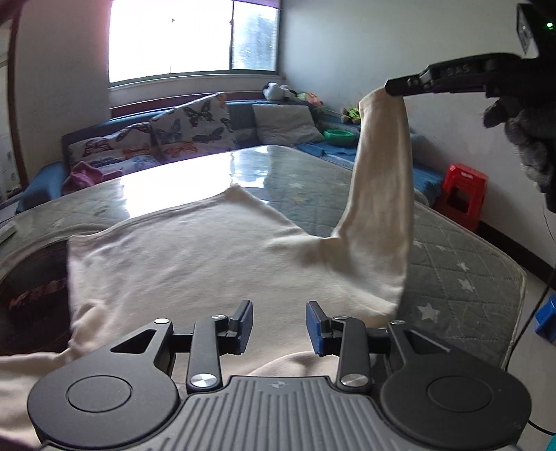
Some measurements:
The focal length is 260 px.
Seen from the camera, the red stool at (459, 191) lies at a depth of 1.483 meters.
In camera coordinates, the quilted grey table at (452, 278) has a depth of 0.265 meters.
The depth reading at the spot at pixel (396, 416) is 0.045 meters.
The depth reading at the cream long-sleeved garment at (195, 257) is 0.272 meters.
